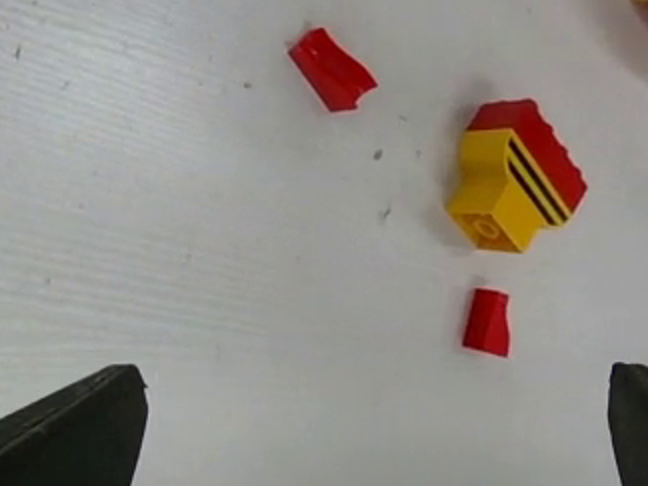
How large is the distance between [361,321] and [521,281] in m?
0.11

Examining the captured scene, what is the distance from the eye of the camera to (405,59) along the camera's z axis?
365 millimetres

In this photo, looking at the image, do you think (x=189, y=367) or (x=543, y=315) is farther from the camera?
(x=543, y=315)

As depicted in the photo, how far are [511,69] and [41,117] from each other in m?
0.24

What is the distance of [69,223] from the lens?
0.932 feet

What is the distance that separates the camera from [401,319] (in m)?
0.37

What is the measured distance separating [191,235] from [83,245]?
1.62 inches

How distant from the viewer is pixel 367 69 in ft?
1.16

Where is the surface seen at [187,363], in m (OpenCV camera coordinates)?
(-0.053, 0.048, 0.312)

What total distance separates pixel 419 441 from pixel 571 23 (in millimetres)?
242

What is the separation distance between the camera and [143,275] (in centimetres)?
30.0

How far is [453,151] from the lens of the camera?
1.266ft

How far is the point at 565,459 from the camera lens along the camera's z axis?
17.87 inches

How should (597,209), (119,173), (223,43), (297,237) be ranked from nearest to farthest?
(119,173), (223,43), (297,237), (597,209)

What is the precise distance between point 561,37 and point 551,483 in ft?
0.84

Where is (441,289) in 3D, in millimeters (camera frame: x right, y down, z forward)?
(59, 23, 386)

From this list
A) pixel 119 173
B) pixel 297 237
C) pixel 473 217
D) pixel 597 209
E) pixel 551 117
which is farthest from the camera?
pixel 597 209

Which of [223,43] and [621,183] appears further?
[621,183]

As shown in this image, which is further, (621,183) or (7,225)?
(621,183)

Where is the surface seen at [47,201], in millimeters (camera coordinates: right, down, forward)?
(-94, -14, 279)

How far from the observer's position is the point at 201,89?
30.9 cm

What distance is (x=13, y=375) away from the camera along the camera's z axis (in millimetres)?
276

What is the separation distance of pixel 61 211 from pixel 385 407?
17.4cm
